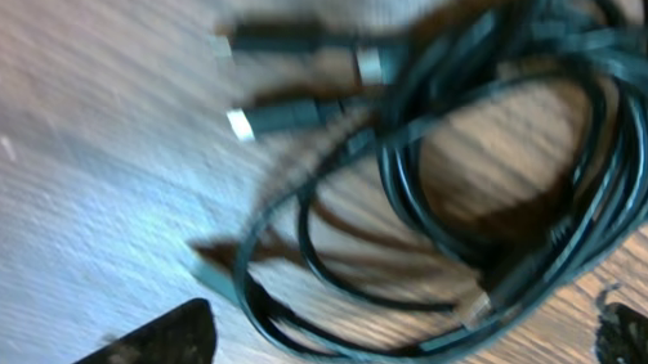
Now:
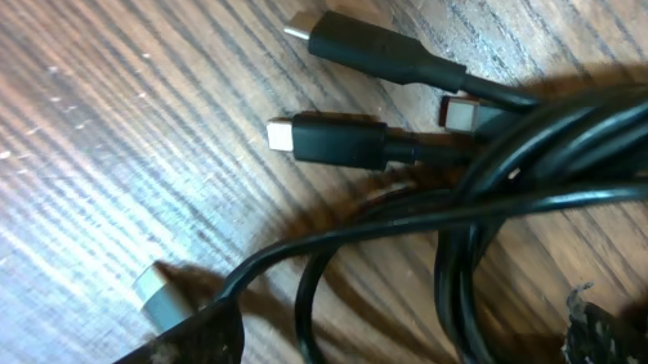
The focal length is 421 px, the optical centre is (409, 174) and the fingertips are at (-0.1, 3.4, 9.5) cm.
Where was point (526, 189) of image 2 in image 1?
[427, 110]
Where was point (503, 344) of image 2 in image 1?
[468, 226]
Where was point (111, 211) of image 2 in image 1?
[138, 213]
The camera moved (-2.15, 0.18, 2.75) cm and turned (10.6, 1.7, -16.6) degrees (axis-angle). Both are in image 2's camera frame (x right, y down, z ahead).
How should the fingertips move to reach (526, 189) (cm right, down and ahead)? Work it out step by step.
Match in image 1: (427, 110)
Lens distortion: small
Corrected for the turn = (427, 110) rotated by (-10.6, -1.7, 16.6) degrees = (421, 193)
Shift in x = 421 − 526 = -105 px
Pixels from centre = 421 − 409 = 12 px
Depth = (focal length × move right − pixels from centre × move ahead) ÷ shift = (421 × (-2.15) − 12 × 2.75) ÷ (-105) = (-905.15 − 33) ÷ (-105) = -938.15 ÷ (-105) = 8.9 cm
Right of the camera = (x − centre x) × depth ÷ focal length = (526 − 409) × 8.9 ÷ 421 = 2.5 cm
Down from the camera = (y − centre y) × depth ÷ focal length = (189 − 174) × 8.9 ÷ 421 = 0.3 cm
Offset = (right, down, depth) − fingertips = (2.5, 0.3, 8.9) − (-0.1, 3.4, 9.5) = (2.6, -3.1, -0.6) cm
Between the fingers? no
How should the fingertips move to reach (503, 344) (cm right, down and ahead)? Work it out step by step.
Match in image 1: (468, 226)
Lens distortion: small
Corrected for the turn = (468, 226) rotated by (-10.6, -1.7, 16.6) degrees = (428, 320)
Shift in x = 428 − 503 = -75 px
Pixels from centre = 428 − 409 = 19 px
Depth = (focal length × move right − pixels from centre × move ahead) ÷ shift = (421 × (-2.15) − 19 × 2.75) ÷ (-75) = (-905.15 − 52.25) ÷ (-75) = -957.4 ÷ (-75) = 12.8 cm
Right of the camera = (x − centre x) × depth ÷ focal length = (503 − 409) × 12.8 ÷ 421 = 2.9 cm
Down from the camera = (y − centre y) × depth ÷ focal length = (344 − 174) × 12.8 ÷ 421 = 5.2 cm
Offset = (right, down, depth) − fingertips = (2.9, 5.2, 12.8) − (-0.1, 3.4, 9.5) = (3.0, 1.8, 3.3) cm
Between the fingers? no
